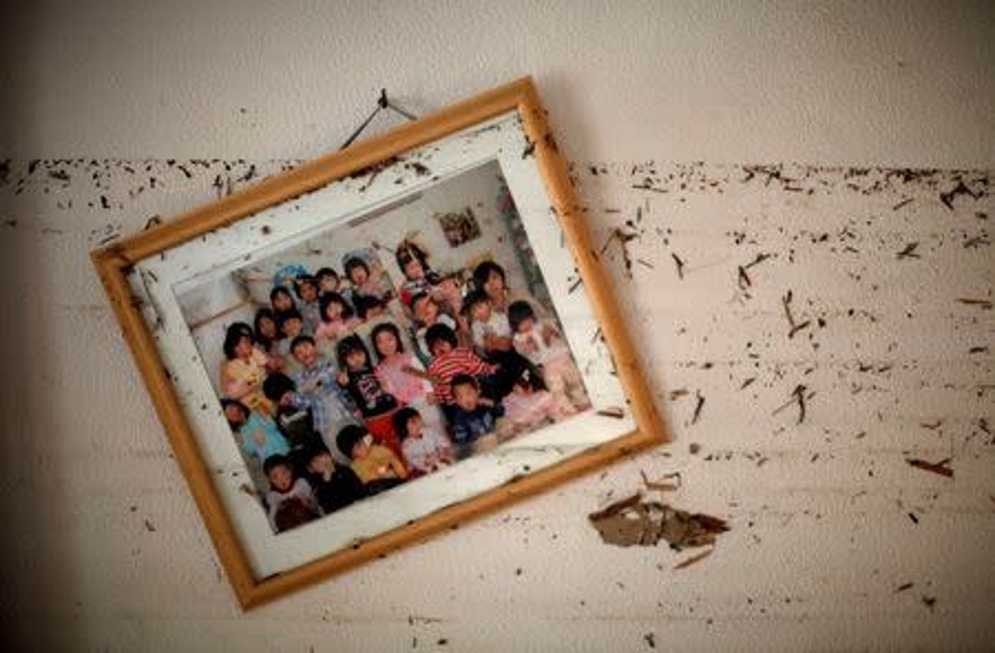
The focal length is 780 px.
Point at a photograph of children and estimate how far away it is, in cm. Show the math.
Location: (385, 348)
Endpoints: (226, 419), (545, 286)
Size in the image = √((545 - 226)² + (419 - 286)²) = 346 px
Physical size ≈ 25.0 cm
Depth = focal length · physical size / size in the image = 780 · 25.0 / 346 = 56.4 cm
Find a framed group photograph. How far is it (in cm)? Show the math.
Location: (381, 341)
Endpoints: (169, 430), (593, 257)
Size in the image = √((593 - 169)² + (430 - 257)²) = 458 px
Physical size ≈ 33.1 cm
Depth = focal length · physical size / size in the image = 780 · 33.1 / 458 = 56.4 cm
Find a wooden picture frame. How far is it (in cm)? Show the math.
Location: (301, 224)
Endpoints: (160, 415), (593, 251)
Size in the image = √((593 - 160)² + (415 - 251)²) = 463 px
Physical size ≈ 33.4 cm
Depth = focal length · physical size / size in the image = 780 · 33.4 / 463 = 56.3 cm
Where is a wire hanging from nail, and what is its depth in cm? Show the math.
Location: (379, 107)
Endpoints: (339, 149), (396, 105)
Size in the image = √((396 - 339)² + (149 - 105)²) = 72 px
Physical size ≈ 5.3 cm
Depth = focal length · physical size / size in the image = 780 · 5.3 / 72 = 57.4 cm
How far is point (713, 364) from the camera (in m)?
0.569
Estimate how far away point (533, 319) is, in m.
0.556
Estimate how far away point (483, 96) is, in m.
0.541
